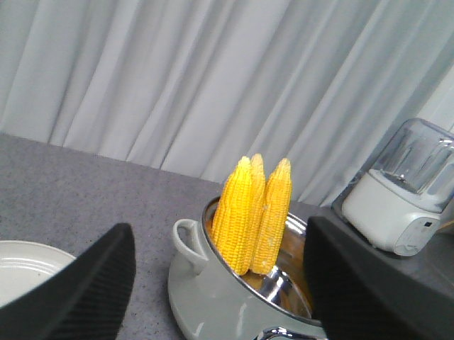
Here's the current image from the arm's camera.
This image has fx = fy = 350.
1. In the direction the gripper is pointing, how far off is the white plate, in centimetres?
It's 25.3 cm.
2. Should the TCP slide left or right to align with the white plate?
Easy: left.
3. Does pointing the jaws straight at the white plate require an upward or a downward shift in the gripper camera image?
Head down to aim at the white plate.
